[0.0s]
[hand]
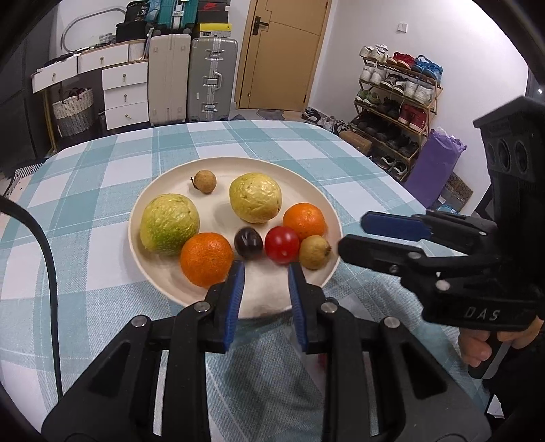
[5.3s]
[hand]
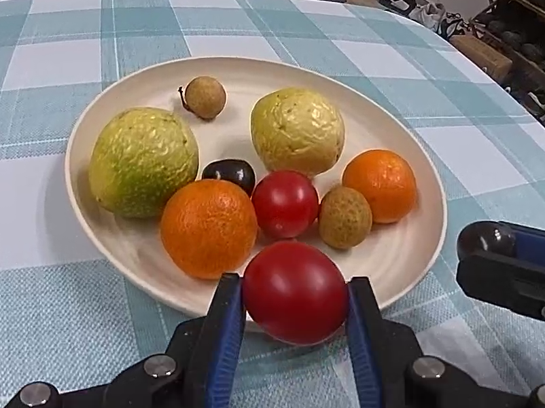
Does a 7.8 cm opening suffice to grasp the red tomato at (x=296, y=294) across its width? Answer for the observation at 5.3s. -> Yes.
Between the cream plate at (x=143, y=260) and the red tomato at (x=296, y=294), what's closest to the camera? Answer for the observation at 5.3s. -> It's the red tomato.
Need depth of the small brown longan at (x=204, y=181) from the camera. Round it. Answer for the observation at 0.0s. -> Approximately 22 cm.
